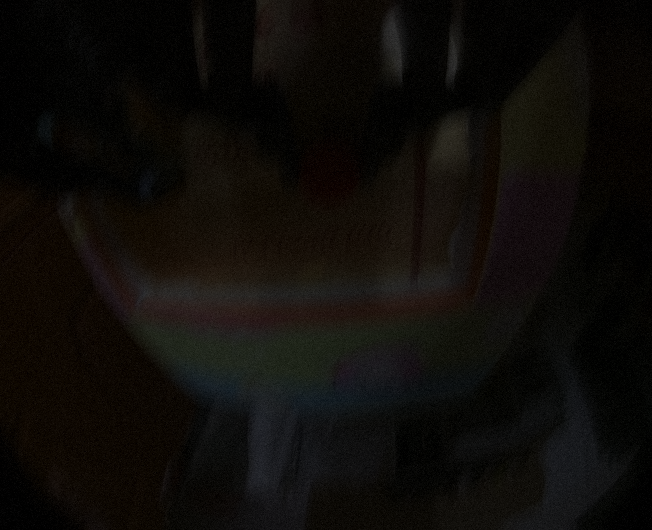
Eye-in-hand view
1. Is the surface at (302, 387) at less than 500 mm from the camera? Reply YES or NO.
YES
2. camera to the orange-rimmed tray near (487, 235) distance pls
122 mm
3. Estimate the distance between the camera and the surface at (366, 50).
97 mm
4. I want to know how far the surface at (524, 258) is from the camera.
162 mm
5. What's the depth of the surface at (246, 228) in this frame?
160 mm
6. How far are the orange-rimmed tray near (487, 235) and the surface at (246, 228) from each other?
150 mm
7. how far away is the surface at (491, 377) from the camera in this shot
1203 mm
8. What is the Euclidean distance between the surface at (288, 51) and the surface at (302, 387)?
358 mm
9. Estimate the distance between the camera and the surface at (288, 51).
100 mm
